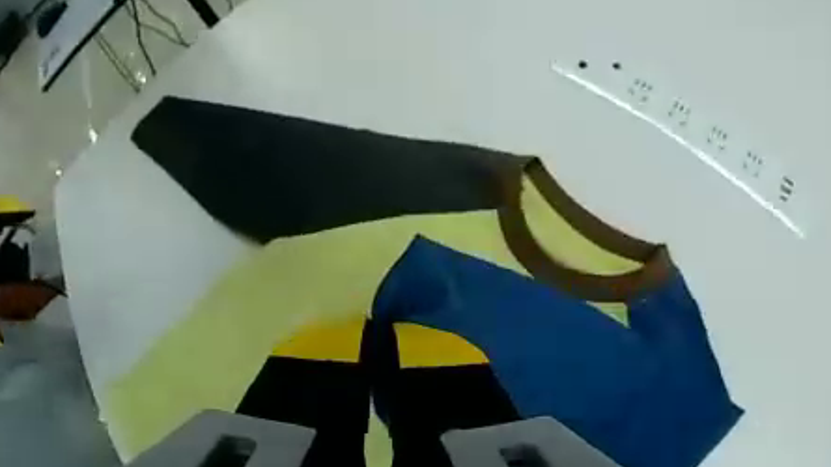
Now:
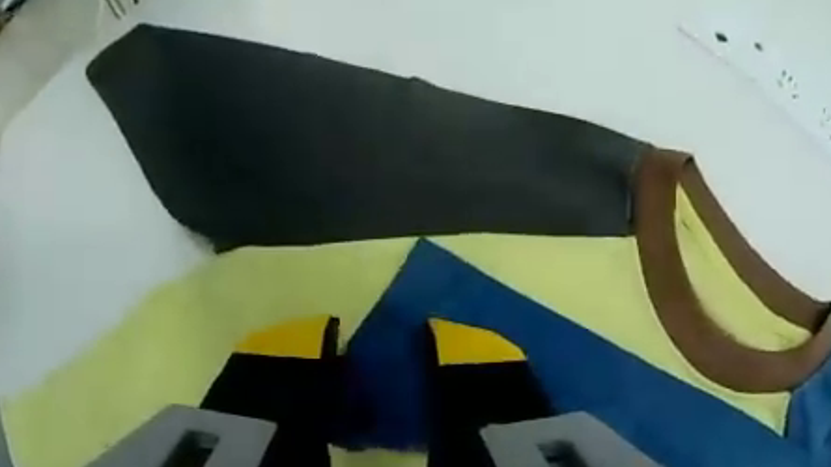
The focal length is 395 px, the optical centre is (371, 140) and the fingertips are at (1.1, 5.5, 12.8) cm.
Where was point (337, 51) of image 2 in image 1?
[317, 112]
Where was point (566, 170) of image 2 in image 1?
[453, 176]
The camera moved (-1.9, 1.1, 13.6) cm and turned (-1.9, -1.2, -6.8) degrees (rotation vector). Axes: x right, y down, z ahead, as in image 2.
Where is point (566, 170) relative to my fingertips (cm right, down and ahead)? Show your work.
Same point in image 1: (453, 176)
Lens distortion: too large to triangulate
Depth ≈ 15.5 cm
Right of the camera ≈ 8.4 cm
Down from the camera ≈ 1.3 cm
From the fingertips = (right, down, depth) - fingertips = (8.4, 1.3, 15.5) - (1.1, 5.5, 12.8) = (7.3, -4.2, 2.7) cm
Between the fingers? no
